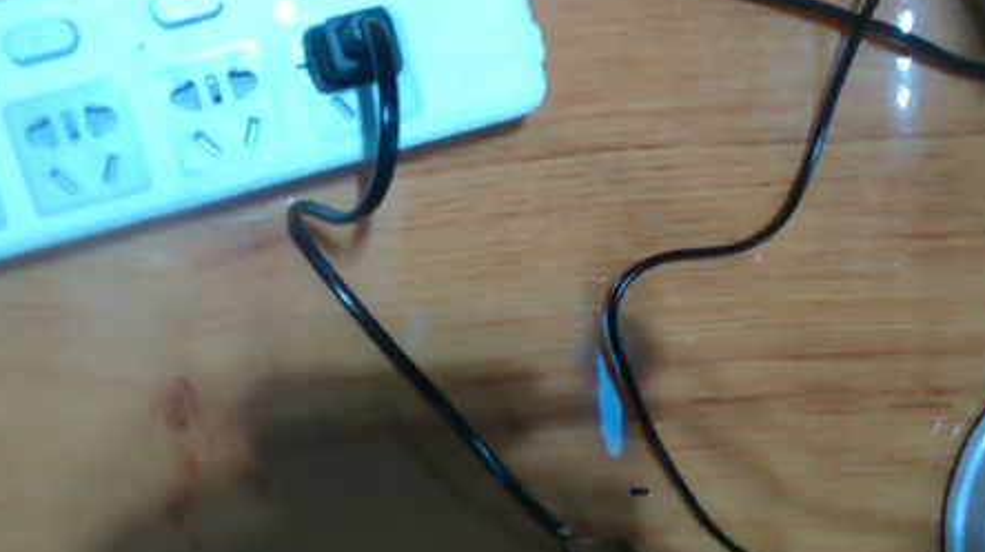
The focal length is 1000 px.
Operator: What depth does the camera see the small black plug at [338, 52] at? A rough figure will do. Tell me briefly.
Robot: The camera sees the small black plug at [338, 52] at a depth of 29 cm.
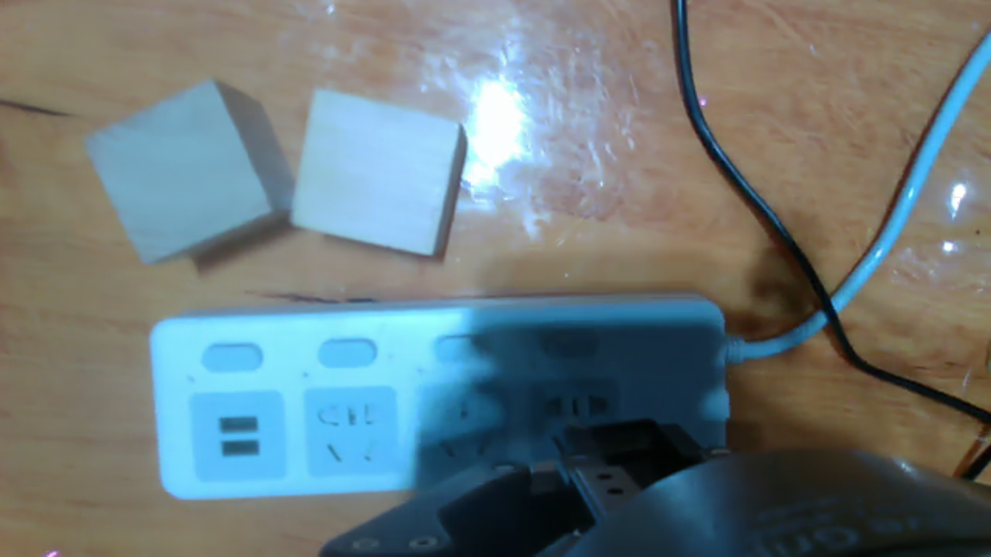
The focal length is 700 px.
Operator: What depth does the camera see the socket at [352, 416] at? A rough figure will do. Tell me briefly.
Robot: The camera sees the socket at [352, 416] at a depth of 26 cm.
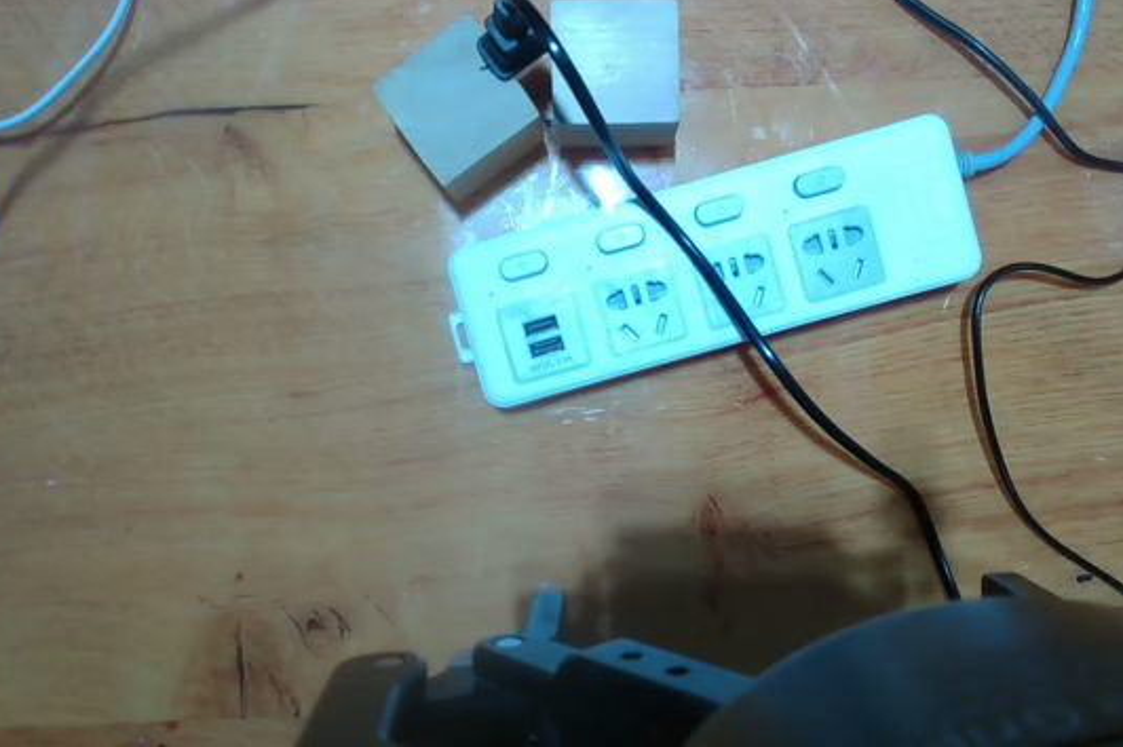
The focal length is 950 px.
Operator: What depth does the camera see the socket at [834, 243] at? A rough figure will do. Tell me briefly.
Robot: The camera sees the socket at [834, 243] at a depth of 39 cm.
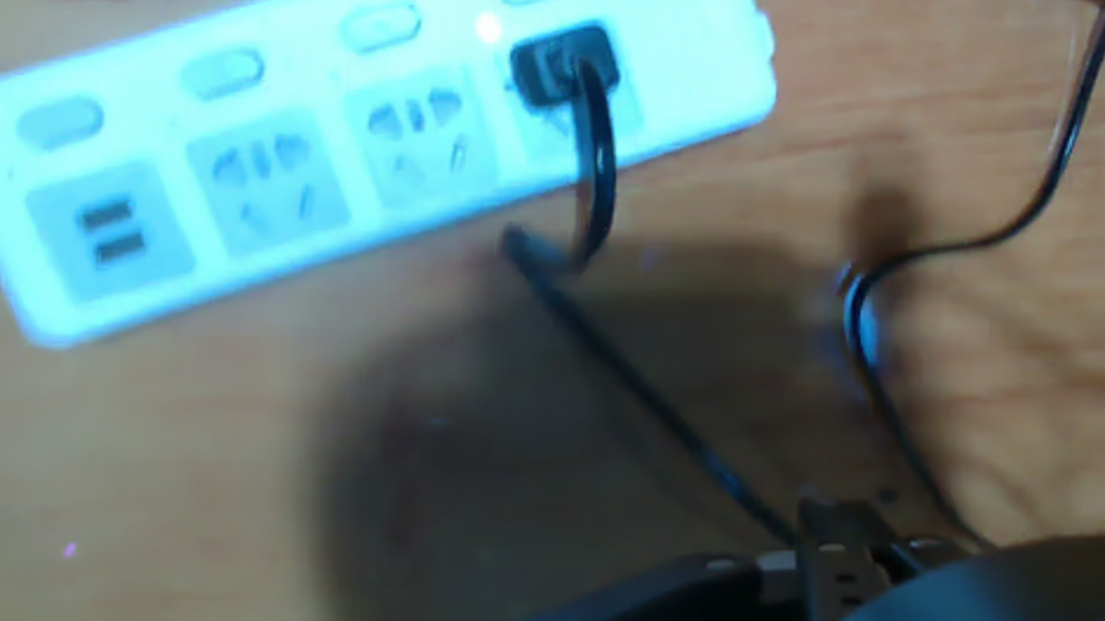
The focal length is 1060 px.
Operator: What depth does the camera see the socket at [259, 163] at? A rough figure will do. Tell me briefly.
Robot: The camera sees the socket at [259, 163] at a depth of 28 cm.
